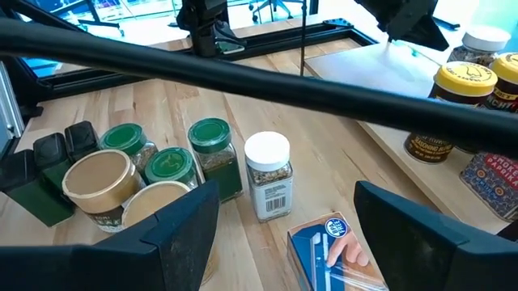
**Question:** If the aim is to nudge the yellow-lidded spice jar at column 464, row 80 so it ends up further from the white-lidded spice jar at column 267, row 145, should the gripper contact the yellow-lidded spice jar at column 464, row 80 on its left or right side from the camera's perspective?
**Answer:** left

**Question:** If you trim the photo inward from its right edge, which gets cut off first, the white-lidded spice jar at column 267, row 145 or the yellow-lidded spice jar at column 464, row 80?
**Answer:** the yellow-lidded spice jar

